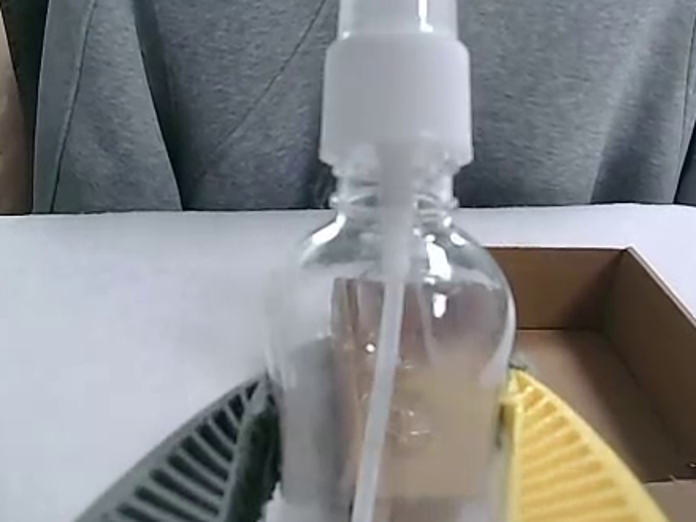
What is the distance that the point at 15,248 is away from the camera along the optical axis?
17.19 inches

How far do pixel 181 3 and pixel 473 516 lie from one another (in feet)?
1.244

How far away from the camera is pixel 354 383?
0.110 m

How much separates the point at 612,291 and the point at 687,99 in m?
0.209

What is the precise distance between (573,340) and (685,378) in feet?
0.244

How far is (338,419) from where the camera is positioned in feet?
0.367

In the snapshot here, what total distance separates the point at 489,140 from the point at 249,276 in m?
0.185

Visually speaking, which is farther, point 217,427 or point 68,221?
point 68,221

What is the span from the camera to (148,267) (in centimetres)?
42.7

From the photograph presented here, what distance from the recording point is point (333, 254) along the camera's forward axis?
0.114 m

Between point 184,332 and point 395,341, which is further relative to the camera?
point 184,332

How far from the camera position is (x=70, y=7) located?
1.390 feet

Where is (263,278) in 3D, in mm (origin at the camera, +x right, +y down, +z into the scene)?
(-50, 10, 424)

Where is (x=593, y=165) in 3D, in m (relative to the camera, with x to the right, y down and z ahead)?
(0.174, -0.067, 0.502)

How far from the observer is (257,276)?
426mm

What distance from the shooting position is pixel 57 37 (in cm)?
43.9

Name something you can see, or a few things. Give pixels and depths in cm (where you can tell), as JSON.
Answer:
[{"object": "clear bottle", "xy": [393, 338]}, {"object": "grey-covered chair", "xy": [175, 51], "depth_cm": 43.7}]

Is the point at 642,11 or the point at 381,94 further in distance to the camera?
the point at 642,11
